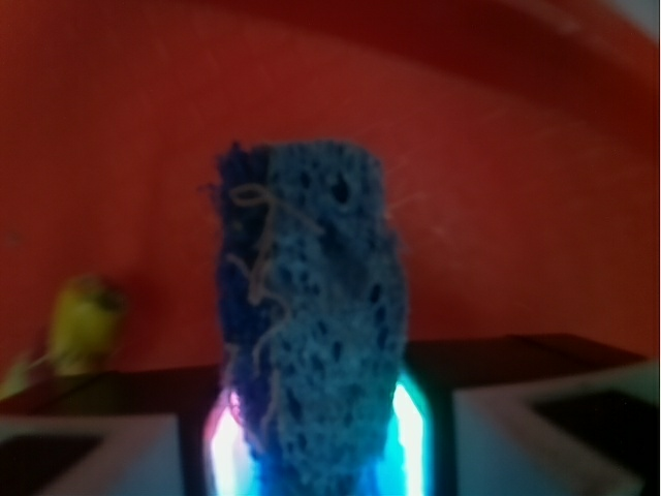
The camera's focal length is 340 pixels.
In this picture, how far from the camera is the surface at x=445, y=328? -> 7.5 centimeters
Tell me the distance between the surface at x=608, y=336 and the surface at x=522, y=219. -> 3.5 centimeters
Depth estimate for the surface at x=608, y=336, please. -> 7.3 centimeters
